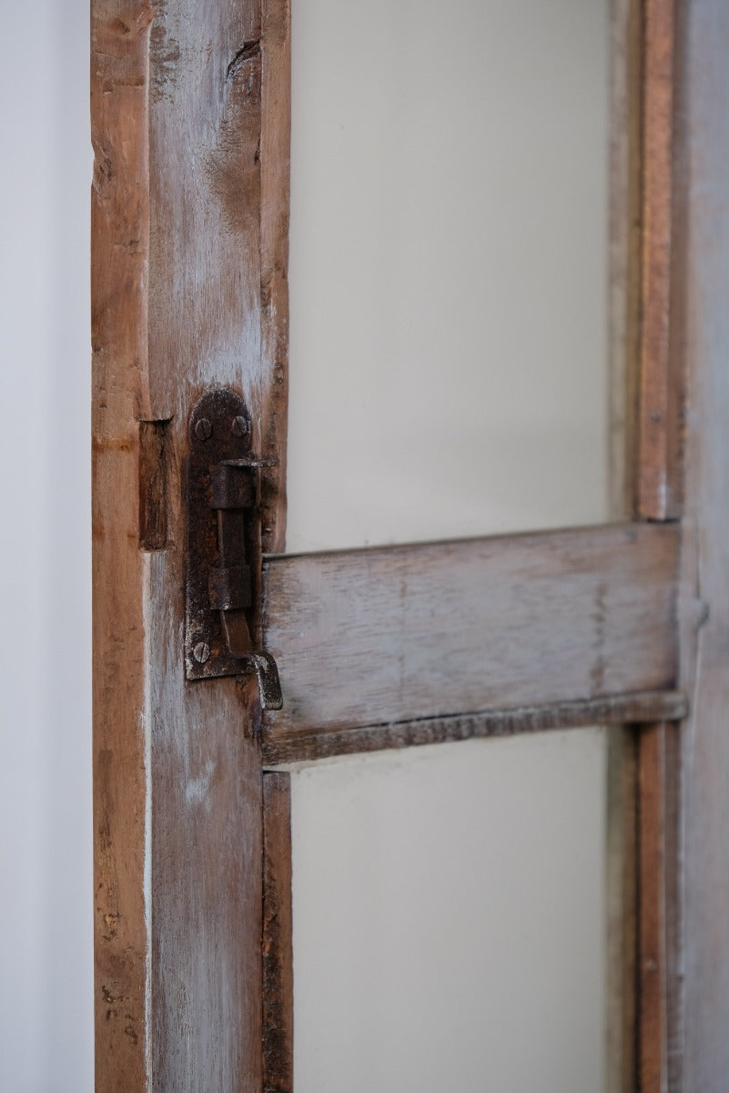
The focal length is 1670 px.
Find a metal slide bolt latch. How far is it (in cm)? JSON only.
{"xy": [224, 547], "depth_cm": 67.0}
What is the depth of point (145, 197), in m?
0.66
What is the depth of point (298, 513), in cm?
71.1
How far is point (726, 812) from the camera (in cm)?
82.9
